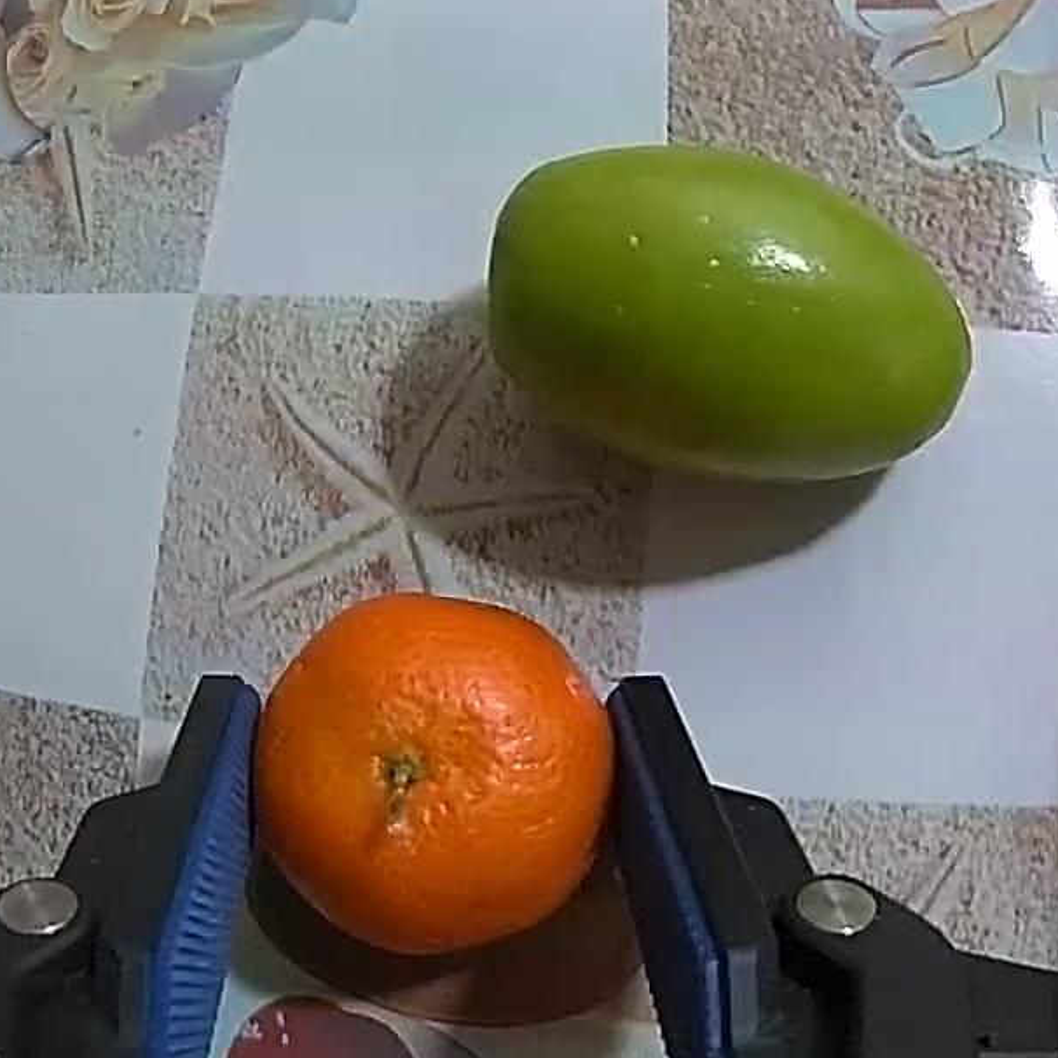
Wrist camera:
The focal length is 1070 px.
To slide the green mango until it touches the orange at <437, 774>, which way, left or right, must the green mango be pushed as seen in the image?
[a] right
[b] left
[b]

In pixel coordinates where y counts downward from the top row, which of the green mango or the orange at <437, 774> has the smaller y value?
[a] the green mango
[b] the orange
[a]

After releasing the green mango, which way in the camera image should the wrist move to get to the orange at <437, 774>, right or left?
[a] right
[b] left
[b]

